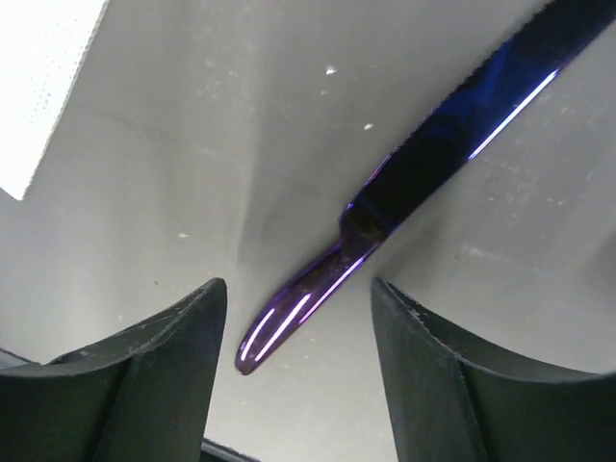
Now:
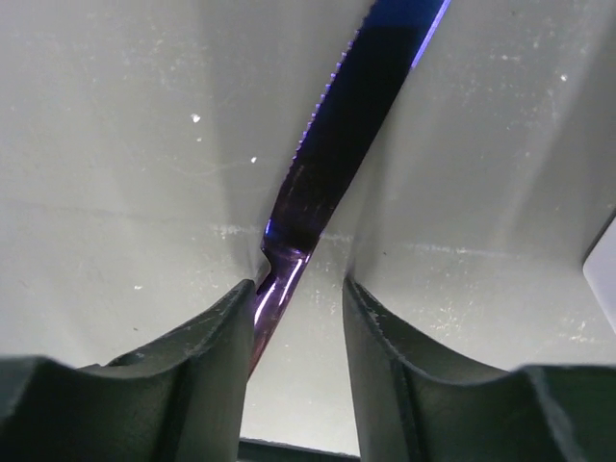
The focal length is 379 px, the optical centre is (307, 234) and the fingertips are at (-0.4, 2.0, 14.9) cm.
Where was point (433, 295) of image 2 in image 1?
[488, 310]
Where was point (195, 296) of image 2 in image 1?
[240, 259]
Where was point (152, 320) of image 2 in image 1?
[179, 277]
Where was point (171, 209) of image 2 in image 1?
[261, 156]
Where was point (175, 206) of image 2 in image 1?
[266, 154]
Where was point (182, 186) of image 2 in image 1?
[284, 135]
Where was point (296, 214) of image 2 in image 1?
[388, 193]
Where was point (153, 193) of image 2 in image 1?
[250, 136]
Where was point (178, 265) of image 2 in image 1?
[239, 219]
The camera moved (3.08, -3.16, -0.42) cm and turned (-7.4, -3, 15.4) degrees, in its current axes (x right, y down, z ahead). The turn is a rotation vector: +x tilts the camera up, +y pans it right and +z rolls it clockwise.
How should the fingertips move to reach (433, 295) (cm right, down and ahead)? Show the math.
Match in image 1: (488, 310)
Lens distortion: small
Without the rotation = (488, 310) rotated by (7.4, 3, -15.4) degrees = (519, 208)
Disparity in y = 208 - 295 = -87 px
Pixels from centre = 208 - 234 = -26 px
Depth = (focal length * move down - pixels from centre * move ahead) / disparity = (379 * (-3.16) - (-26) * (-0.42)) / (-87) = (-1197.64 - 10.92) / (-87) = -1208.56 / (-87) = 13.9 cm
Right of the camera = (x - centre x) * depth / focal length = (433 - 307) * 13.9 / 379 = 4.6 cm
Down from the camera = (y - centre y) * depth / focal length = (295 - 234) * 13.9 / 379 = 2.2 cm
Offset = (right, down, depth) - fingertips = (4.6, 2.2, 13.9) - (-0.4, 2.0, 14.9) = (5.0, 0.2, -1.0) cm
Between the fingers? maybe
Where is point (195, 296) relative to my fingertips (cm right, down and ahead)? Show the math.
Match in image 1: (240, 259)
Lens distortion: small
Without the rotation = (240, 259) rotated by (7.4, 3, -15.4) degrees = (263, 225)
Disparity in y = 225 - 296 = -71 px
Pixels from centre = 225 - 234 = -9 px
Depth = (focal length * move down - pixels from centre * move ahead) / disparity = (379 * (-3.16) - (-9) * (-0.42)) / (-71) = (-1197.64 - 3.78) / (-71) = -1201.42 / (-71) = 16.9 cm
Right of the camera = (x - centre x) * depth / focal length = (195 - 307) * 16.9 / 379 = -5.0 cm
Down from the camera = (y - centre y) * depth / focal length = (296 - 234) * 16.9 / 379 = 2.8 cm
Offset = (right, down, depth) - fingertips = (-5.0, 2.8, 16.9) - (-0.4, 2.0, 14.9) = (-4.6, 0.8, 2.0) cm
Between the fingers? no
